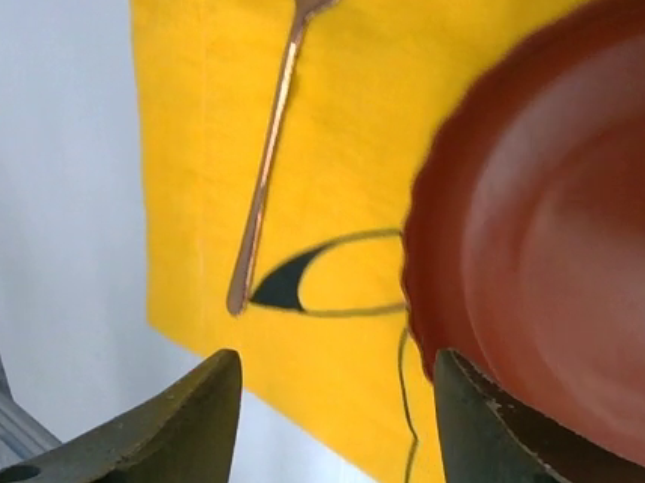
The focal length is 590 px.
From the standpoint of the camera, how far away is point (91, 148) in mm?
327

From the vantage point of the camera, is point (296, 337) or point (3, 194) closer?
point (296, 337)

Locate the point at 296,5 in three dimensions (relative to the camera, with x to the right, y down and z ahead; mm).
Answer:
(-9, -81, 208)

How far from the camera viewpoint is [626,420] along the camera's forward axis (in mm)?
182

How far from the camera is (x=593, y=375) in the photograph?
7.25 inches

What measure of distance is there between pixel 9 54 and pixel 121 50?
0.350 ft

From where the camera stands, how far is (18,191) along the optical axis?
40.3cm

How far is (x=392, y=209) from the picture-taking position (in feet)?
0.703

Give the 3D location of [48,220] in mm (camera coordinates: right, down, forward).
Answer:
(-176, -13, 390)

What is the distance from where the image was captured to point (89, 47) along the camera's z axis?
29.3 centimetres

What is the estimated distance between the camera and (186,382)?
0.117 metres

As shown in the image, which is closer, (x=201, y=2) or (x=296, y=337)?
(x=201, y=2)

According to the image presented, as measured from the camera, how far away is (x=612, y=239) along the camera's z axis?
16.6cm

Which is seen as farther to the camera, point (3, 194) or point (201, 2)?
point (3, 194)

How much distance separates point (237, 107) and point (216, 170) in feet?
0.114

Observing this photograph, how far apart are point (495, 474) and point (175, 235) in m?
0.242

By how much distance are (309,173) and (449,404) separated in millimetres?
127

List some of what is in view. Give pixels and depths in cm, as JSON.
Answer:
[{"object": "copper fork", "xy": [279, 122], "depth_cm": 23.2}, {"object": "plate", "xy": [639, 244], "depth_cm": 16.1}]
